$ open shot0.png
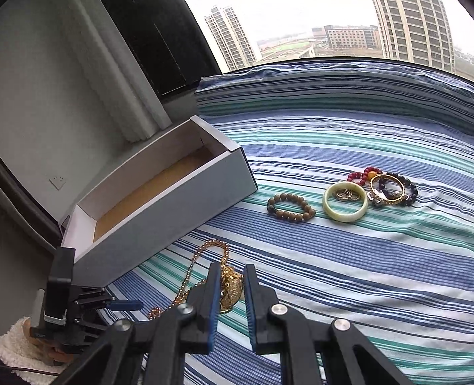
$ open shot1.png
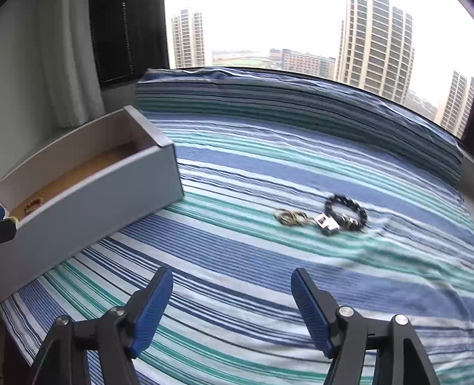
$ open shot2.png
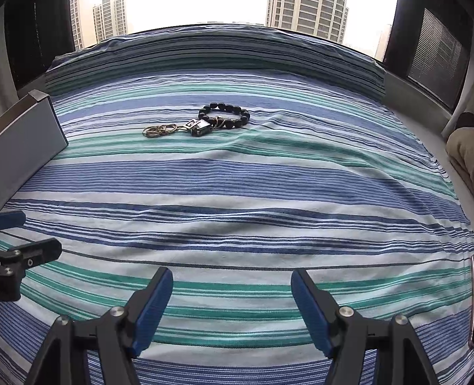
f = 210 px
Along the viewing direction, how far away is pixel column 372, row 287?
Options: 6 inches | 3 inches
6 inches
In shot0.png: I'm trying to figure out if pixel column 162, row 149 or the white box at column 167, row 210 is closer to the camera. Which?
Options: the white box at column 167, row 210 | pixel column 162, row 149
the white box at column 167, row 210
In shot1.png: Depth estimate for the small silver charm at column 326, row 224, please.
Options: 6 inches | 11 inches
11 inches
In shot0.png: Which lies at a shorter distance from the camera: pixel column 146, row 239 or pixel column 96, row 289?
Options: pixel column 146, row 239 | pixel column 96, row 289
pixel column 96, row 289
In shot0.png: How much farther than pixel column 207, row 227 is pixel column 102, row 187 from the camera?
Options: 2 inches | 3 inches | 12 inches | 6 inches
6 inches
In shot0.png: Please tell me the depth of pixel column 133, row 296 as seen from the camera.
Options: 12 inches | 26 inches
12 inches
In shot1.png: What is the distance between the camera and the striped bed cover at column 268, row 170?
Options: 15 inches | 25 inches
15 inches
